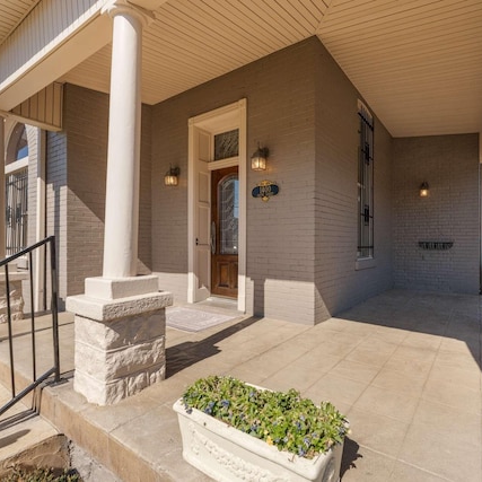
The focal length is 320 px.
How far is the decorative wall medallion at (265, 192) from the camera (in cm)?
403.5
